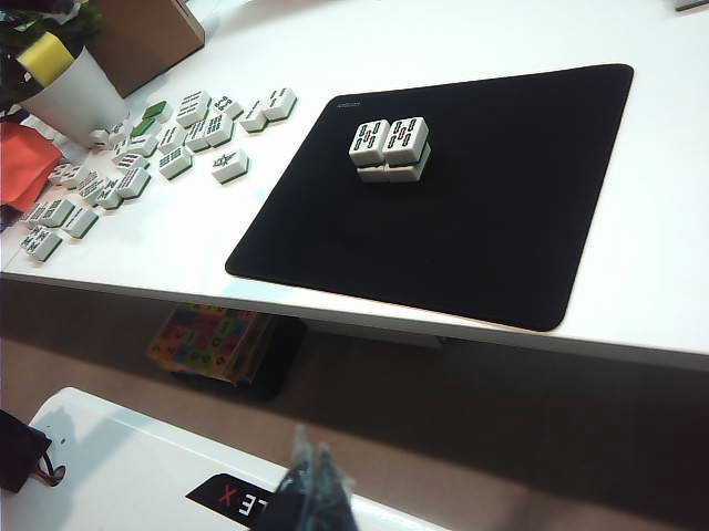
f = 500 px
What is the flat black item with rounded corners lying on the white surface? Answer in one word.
Mat

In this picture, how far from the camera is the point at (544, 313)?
36.2 cm

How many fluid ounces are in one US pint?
16 fluid ounces

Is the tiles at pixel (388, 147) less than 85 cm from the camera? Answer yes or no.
yes

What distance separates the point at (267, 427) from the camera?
141.7 cm

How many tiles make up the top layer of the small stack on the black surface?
There are two tiles in the top layer.

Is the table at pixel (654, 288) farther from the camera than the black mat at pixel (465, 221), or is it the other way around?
the black mat

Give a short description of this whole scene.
A white table holds a black mat with a small stack of mahjong tiles on it, and many more tiles are scattered to the left. A white pot with green leaves and a brown box stand near the upper left corner. Below the table, a colorful patterned item sits on the floor, and part of another white surface shows at the bottom.

